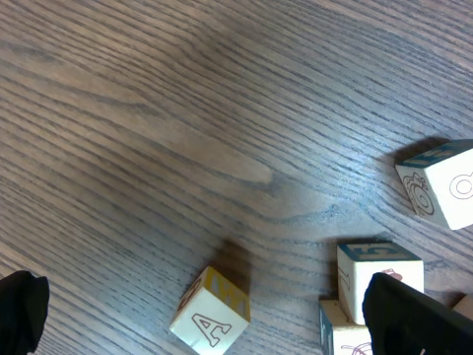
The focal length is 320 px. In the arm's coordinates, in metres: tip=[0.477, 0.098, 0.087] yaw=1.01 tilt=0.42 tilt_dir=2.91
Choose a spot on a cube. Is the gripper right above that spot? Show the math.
Cube: at (455, 185)
Spot straight below the gripper: (214, 226)
Gap right in the image ~ 0.107 m
Gap up in the image ~ 0.029 m
Image right, in the arm's axes = (cos(yaw), sin(yaw)) = (cos(1.01), sin(1.01)) = (0.532, 0.847)
Image up, in the arm's axes = (-sin(yaw), cos(yaw)) = (-0.847, 0.532)
Move = gap right * image right + gap up * image up = 0.107 * (0.532, 0.847) + 0.029 * (-0.847, 0.532) = (0.032, 0.106) m
Target = tip + move = (0.477, 0.098) + (0.032, 0.106) = (0.509, 0.204) m
Length of the move = sqrt(0.032**2 + 0.106**2) = 0.111 m
Lined up (within 0.02 m)? 0.111 >= 0.02, so no
